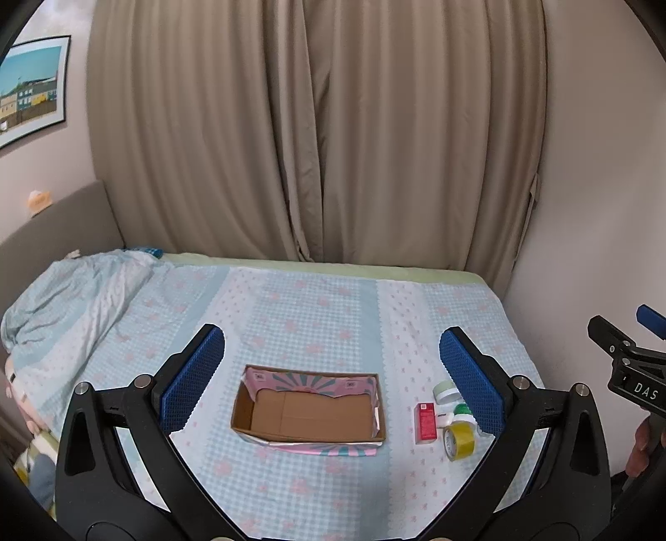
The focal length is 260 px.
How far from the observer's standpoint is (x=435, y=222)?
933 millimetres

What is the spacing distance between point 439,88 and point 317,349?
0.913m

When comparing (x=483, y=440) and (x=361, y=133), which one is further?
(x=361, y=133)

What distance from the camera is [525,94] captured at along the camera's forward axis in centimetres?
62.7

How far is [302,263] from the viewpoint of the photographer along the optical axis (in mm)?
1067

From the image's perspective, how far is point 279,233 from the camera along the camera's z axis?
1.040 meters

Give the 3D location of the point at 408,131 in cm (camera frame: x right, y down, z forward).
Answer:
(25.7, -42.6, 77.8)

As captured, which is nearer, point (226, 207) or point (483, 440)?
point (483, 440)

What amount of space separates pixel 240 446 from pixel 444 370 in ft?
1.871

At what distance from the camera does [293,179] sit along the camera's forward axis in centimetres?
89.2

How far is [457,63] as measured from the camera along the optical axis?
616 millimetres

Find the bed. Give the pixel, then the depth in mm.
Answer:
[316, 316], 809 mm

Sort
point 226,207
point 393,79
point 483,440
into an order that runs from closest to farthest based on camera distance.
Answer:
point 483,440 < point 393,79 < point 226,207

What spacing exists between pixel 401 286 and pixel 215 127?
0.925 meters

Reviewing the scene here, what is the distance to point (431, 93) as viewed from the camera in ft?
2.247

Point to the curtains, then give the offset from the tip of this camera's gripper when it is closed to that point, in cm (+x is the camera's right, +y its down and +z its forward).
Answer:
(316, 137), offset (-6.2, -45.8, 71.7)

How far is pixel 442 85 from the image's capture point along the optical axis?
25.92 inches

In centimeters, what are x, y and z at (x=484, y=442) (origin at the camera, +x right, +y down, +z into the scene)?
(36.9, 45.7, 41.8)

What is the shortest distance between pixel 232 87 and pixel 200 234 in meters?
0.657
